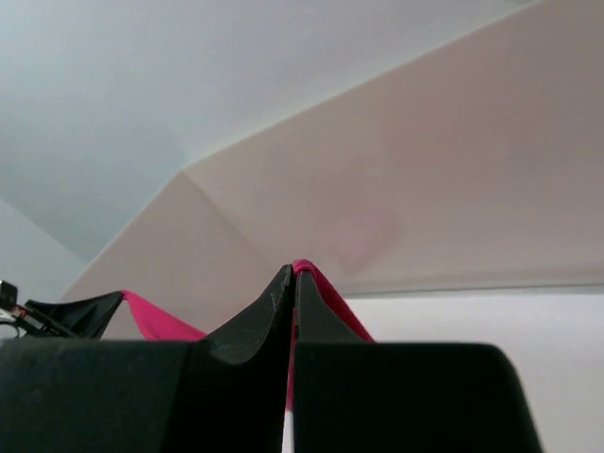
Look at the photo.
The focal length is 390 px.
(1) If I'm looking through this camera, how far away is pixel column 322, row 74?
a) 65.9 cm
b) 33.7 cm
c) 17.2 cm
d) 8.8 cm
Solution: a) 65.9 cm
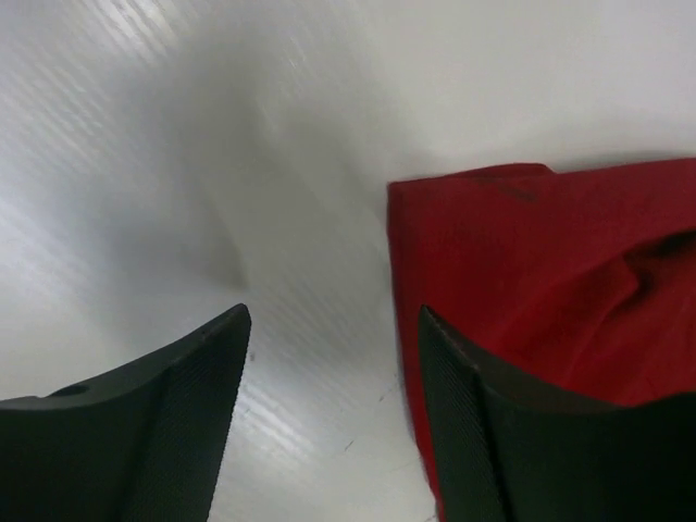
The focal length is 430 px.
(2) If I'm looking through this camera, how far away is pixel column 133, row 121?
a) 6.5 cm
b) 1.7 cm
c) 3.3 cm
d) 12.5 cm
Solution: d) 12.5 cm
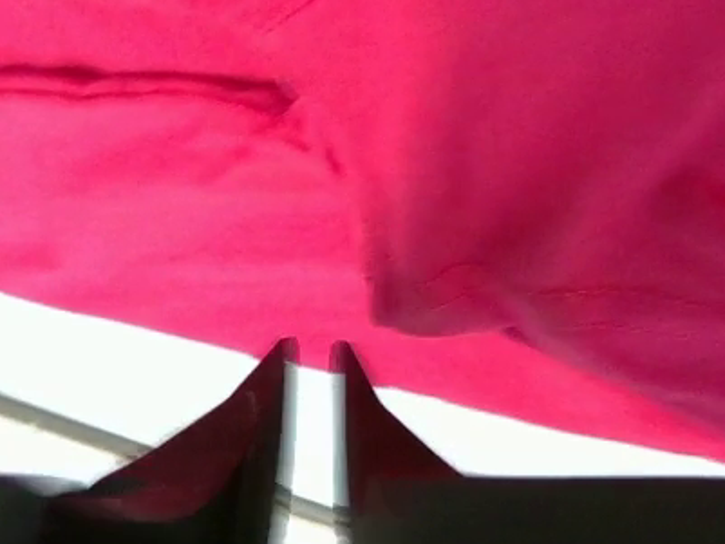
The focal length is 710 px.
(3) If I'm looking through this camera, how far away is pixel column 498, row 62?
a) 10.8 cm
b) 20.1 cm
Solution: a) 10.8 cm
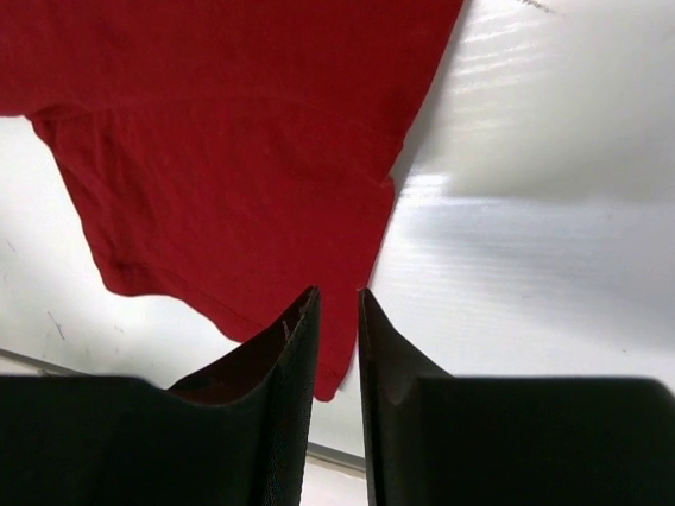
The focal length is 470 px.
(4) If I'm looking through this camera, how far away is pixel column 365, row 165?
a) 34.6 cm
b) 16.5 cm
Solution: b) 16.5 cm
